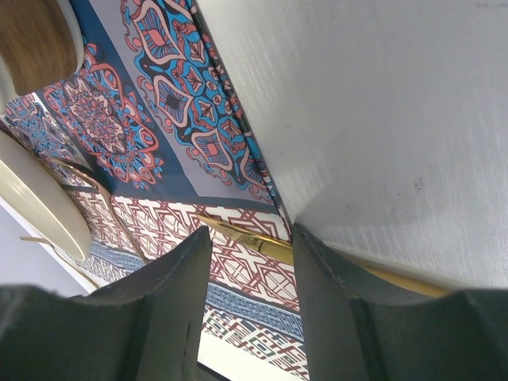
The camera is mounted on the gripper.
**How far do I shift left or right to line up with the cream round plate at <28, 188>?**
8.0 inches left

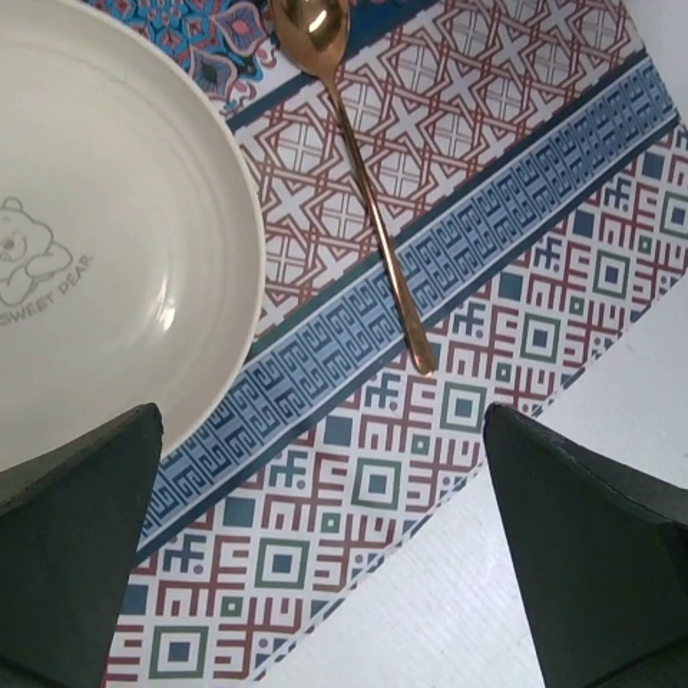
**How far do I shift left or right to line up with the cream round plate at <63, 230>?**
4.4 inches left

